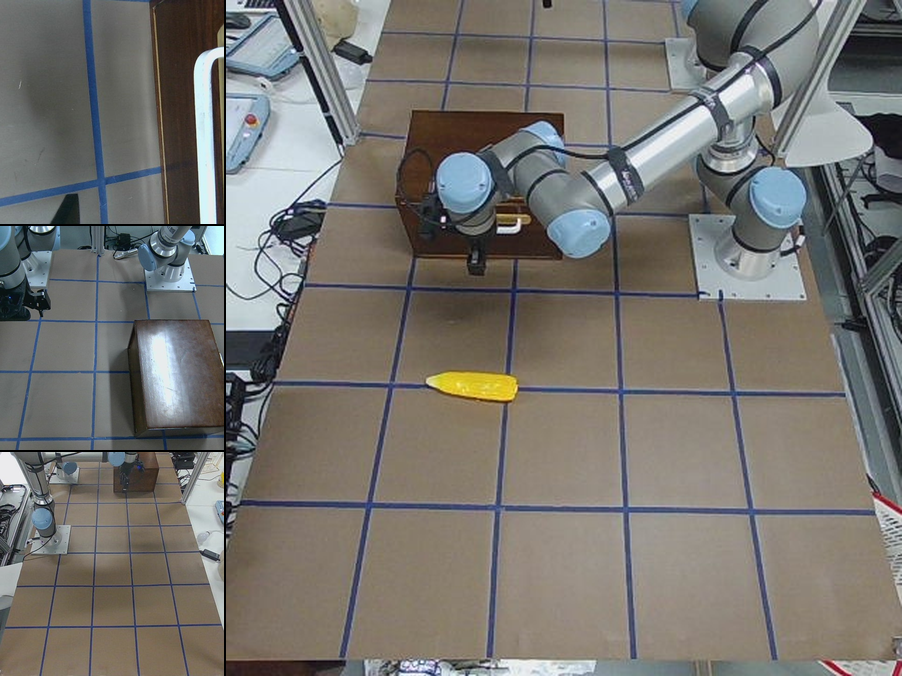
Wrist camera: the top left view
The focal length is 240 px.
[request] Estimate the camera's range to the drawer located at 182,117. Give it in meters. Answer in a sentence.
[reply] In camera coordinates, the drawer located at 182,117 has a depth of 0.275 m.
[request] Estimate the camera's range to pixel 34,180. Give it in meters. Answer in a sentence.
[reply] In camera coordinates, pixel 34,180 has a depth of 0.298 m.
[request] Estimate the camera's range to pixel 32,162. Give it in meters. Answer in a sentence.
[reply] In camera coordinates, pixel 32,162 has a depth of 0.296 m.
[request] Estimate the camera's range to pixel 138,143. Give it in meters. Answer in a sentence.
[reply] In camera coordinates, pixel 138,143 has a depth of 0.332 m.
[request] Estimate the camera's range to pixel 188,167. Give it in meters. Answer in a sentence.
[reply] In camera coordinates, pixel 188,167 has a depth of 0.273 m.
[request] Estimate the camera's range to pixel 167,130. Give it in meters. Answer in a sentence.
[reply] In camera coordinates, pixel 167,130 has a depth of 0.311 m.
